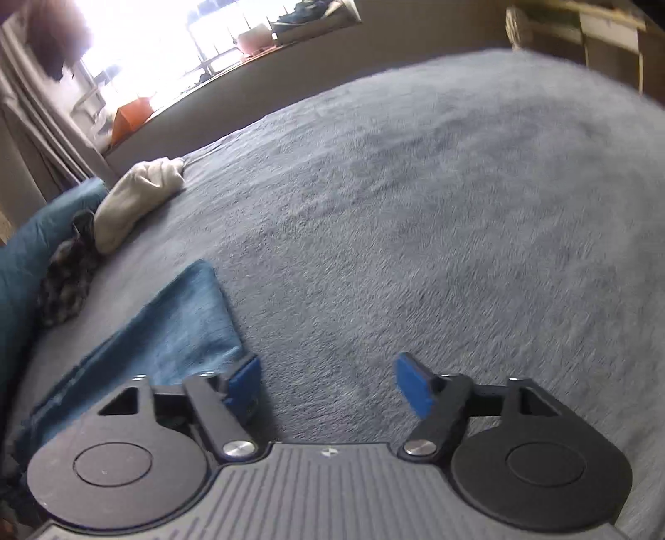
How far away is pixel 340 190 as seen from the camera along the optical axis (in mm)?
325

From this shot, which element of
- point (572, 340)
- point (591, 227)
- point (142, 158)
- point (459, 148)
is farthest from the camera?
point (142, 158)

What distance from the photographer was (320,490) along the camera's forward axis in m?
0.04

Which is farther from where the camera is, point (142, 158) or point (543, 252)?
point (142, 158)

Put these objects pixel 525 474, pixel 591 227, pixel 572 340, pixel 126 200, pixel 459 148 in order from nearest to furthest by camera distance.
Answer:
pixel 525 474 < pixel 572 340 < pixel 591 227 < pixel 459 148 < pixel 126 200

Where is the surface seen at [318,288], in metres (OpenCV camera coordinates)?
(-0.010, 0.002, 0.248)

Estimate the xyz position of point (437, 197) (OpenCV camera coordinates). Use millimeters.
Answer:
(97, -80, 265)

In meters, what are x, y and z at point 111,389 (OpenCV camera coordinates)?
(-0.218, 0.104, 0.240)

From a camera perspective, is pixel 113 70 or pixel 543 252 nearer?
pixel 543 252

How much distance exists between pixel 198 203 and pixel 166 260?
12.7 cm

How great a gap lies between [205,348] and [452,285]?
0.18 metres

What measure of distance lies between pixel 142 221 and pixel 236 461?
0.63 meters

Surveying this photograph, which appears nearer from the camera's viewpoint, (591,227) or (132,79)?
(591,227)

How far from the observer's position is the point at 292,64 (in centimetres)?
108.5

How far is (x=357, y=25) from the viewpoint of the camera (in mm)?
973

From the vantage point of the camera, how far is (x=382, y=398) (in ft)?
0.56

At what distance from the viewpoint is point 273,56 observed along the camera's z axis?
41.56 inches

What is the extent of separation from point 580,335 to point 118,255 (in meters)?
0.67

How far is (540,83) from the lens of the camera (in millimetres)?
359

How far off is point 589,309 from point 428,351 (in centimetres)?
11.4

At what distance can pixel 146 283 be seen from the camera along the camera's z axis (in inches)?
14.37

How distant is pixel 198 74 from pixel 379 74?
1603 millimetres

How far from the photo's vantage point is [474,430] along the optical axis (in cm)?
12.7
